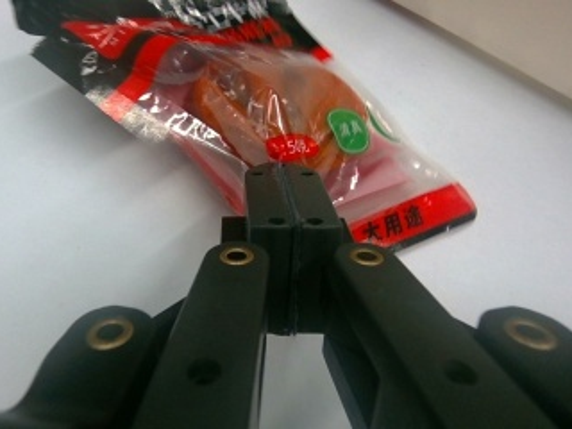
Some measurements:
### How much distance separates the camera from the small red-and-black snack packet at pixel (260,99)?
Roughly 114 mm

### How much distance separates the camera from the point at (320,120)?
Roughly 119 mm

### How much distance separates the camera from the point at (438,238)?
Roughly 140 mm

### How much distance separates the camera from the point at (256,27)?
Roughly 163 mm

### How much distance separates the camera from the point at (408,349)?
Roughly 56 mm

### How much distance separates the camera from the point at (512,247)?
Roughly 143 mm

